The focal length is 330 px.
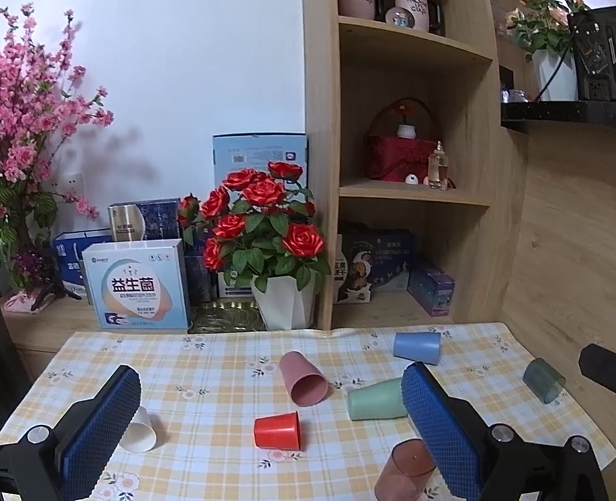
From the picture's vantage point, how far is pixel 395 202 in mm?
1064

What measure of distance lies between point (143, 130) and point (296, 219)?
0.635 m

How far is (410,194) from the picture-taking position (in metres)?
0.693

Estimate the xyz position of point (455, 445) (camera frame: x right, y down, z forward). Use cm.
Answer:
(4.3, 5.2, 7.1)

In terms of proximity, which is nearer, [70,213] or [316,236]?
[316,236]

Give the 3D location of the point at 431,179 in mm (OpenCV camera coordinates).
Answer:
(325, -186, 793)

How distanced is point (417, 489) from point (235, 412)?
1.110 ft

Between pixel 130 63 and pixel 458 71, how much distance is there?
101.1 cm

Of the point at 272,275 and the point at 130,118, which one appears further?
the point at 130,118

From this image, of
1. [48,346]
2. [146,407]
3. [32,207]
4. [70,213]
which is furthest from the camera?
[70,213]

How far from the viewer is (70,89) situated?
787 millimetres

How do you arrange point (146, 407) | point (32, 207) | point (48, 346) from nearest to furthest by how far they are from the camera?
point (146, 407) → point (48, 346) → point (32, 207)

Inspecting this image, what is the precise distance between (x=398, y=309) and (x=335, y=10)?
829 mm

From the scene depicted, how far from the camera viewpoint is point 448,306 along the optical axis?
3.025 ft

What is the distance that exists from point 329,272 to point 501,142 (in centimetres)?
55.5

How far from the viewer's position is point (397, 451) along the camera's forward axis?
1.145 feet

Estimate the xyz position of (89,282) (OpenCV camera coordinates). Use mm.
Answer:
(-581, 78, 726)

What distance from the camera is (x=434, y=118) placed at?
95.1cm

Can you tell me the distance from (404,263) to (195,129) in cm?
80.6

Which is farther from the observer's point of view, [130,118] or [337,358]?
[130,118]

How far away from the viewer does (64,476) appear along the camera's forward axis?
4.6 cm

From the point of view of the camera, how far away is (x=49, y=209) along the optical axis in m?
0.823

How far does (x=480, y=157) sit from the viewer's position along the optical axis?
751 mm
